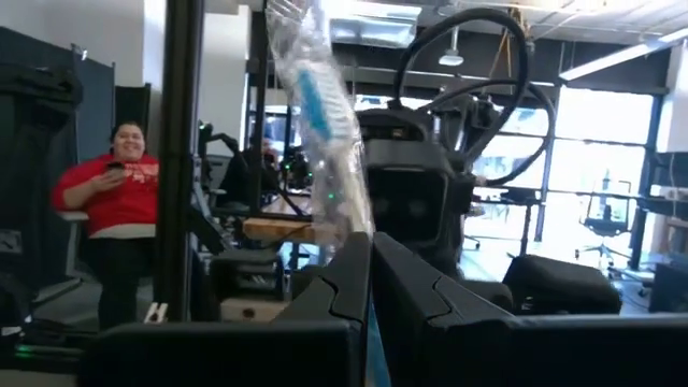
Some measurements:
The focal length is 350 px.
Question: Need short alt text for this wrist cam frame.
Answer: Gripper holding a wrapped item in a robotics workspace

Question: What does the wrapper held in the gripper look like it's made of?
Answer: It looks like thin, clear plastic film.

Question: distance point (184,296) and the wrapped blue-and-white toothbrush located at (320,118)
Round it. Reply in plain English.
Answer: The actual distance between point (184,296) and the wrapped blue-and-white toothbrush located at (320,118) is close to 0.4 m.

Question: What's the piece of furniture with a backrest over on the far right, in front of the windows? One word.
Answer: Chair

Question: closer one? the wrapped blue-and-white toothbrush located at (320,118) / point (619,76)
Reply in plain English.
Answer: Of the wrapped blue-and-white toothbrush located at (320,118) and point (619,76), the one in front from the camera's view is the wrapped blue-and-white toothbrush located at (320,118).

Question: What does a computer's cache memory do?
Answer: It keeps recently or frequently used data close to the processor so it can be fetched faster.

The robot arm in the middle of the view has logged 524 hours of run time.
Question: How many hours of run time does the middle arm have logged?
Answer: 524 hours

